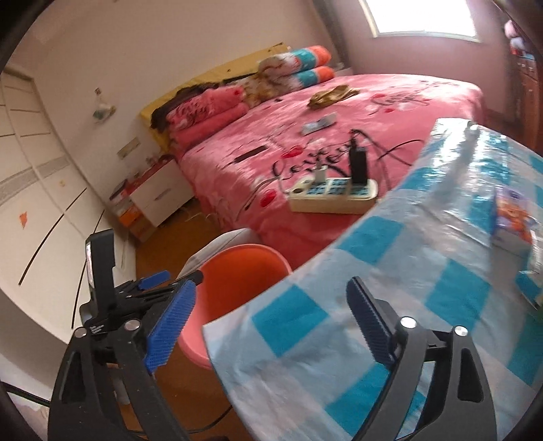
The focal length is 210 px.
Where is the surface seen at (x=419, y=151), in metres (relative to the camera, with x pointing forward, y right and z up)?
(0.392, 0.353, 0.177)

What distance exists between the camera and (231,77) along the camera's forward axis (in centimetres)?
172.3

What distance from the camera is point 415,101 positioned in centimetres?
60.9

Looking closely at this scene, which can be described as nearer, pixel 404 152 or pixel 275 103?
pixel 404 152

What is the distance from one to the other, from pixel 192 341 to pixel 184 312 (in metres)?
0.247

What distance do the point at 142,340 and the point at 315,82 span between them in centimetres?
213.6

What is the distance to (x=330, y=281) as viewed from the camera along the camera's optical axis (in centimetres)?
17.7

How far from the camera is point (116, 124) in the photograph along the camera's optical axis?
4.608 feet

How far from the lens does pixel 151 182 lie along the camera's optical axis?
1.496 m

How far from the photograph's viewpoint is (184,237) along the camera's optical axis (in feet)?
4.757

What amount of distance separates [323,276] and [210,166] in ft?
2.806

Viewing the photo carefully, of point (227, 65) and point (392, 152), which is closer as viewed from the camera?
point (392, 152)

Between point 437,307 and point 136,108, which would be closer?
point 437,307

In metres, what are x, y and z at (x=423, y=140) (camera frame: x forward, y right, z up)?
(0.410, 0.392, 0.218)

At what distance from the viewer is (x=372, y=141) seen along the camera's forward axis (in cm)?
51.6

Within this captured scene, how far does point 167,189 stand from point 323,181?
156.1 cm

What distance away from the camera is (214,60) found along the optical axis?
1642 millimetres

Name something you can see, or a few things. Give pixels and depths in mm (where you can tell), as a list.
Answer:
- checked tablecloth [390, 271]: 157 mm
- snack packet [512, 221]
